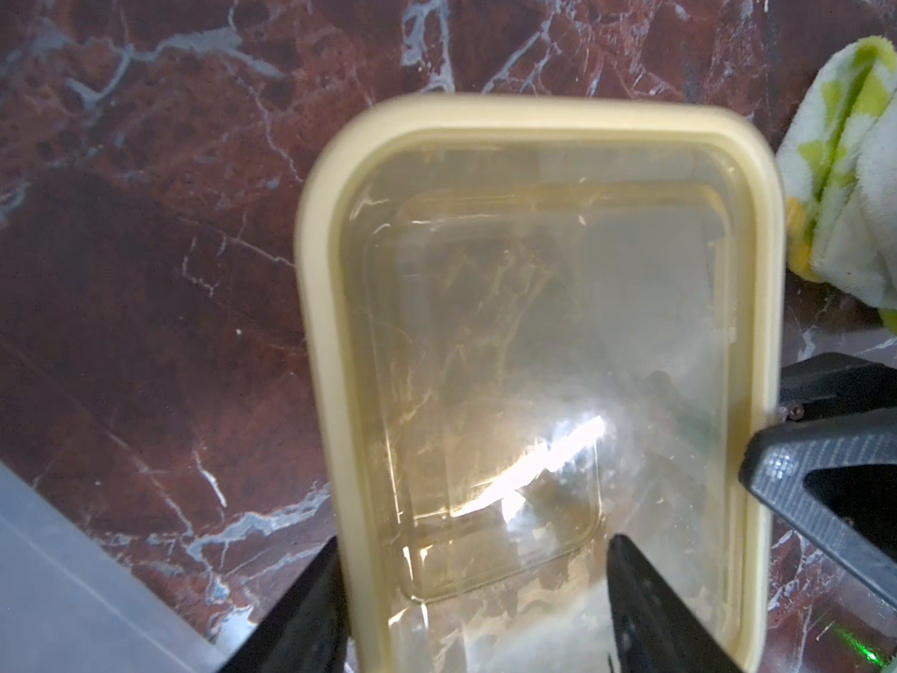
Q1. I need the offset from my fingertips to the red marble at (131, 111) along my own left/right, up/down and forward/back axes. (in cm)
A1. Left 9.9 centimetres; up 9.0 centimetres; forward 6.2 centimetres

